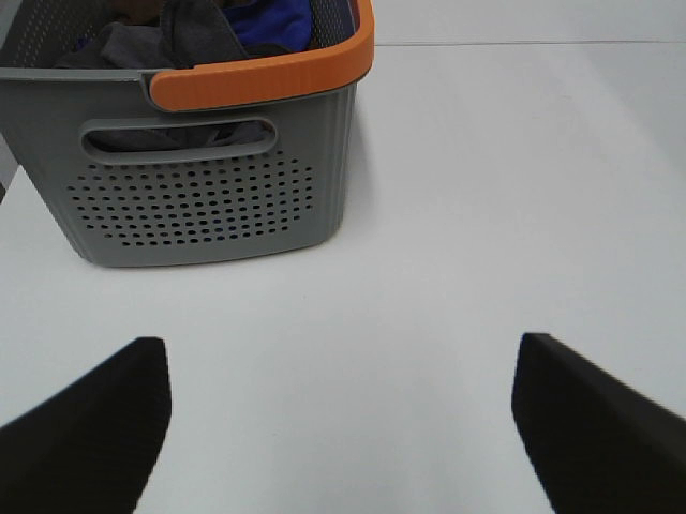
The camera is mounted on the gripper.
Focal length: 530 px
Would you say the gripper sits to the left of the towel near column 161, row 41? nope
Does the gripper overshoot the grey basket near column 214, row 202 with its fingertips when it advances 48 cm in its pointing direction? yep
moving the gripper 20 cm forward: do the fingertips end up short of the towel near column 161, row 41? yep
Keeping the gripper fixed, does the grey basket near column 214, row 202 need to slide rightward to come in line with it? yep
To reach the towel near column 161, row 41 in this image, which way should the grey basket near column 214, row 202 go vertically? up
